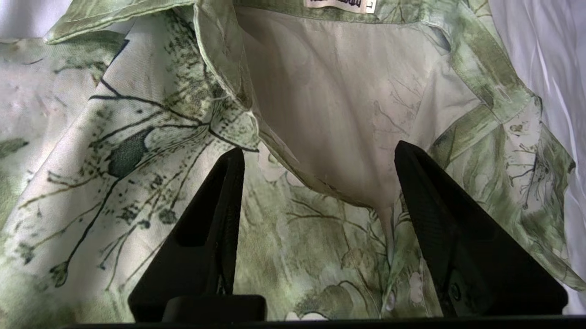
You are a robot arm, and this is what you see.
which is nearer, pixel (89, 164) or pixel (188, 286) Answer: pixel (188, 286)
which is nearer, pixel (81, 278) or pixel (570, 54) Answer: pixel (81, 278)
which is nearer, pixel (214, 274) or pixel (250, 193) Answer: pixel (214, 274)
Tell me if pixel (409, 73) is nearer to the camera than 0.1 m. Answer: no
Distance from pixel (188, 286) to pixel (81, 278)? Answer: 0.079 m
